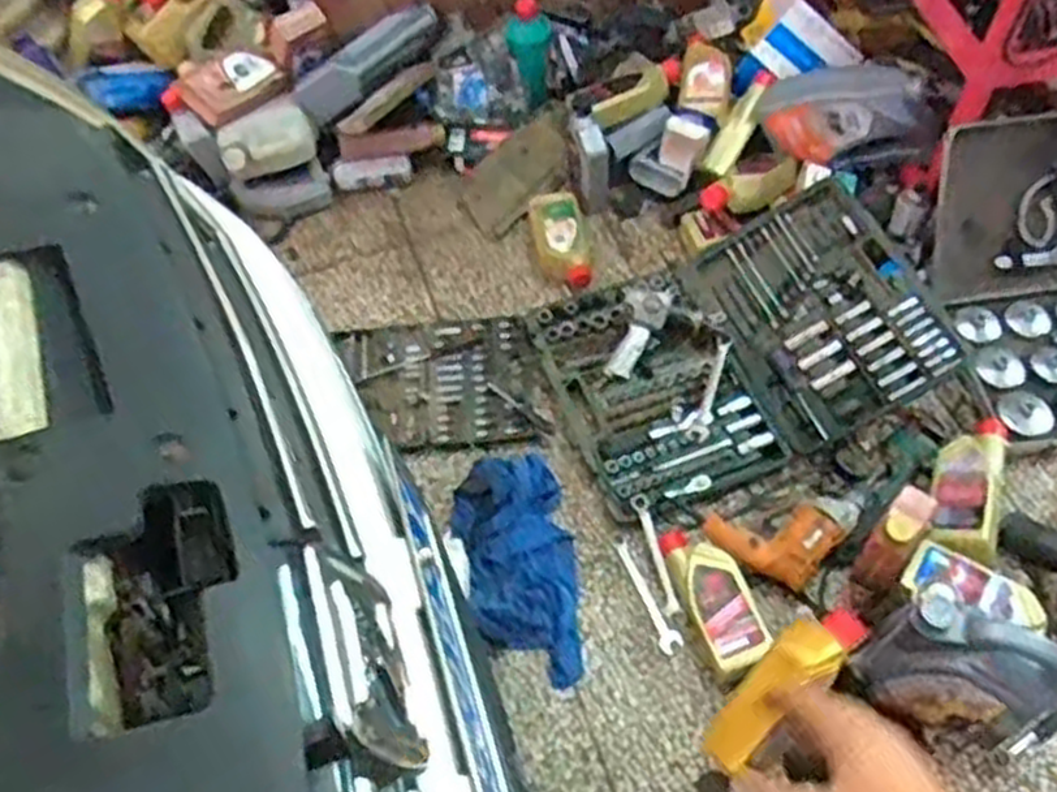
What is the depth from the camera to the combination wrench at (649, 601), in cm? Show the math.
Opposite edges: (613, 544), (675, 649)
Physical size parallel to the image plane ~ 19.5 cm
Size in pixels = sqrt((675 - 613)**2 + (649 - 544)**2) = 122 px
Focal length ~ 960 px
Depth = focal length * physical size / size in pixels = 960 * 19.5 / 122 = 153.4 cm
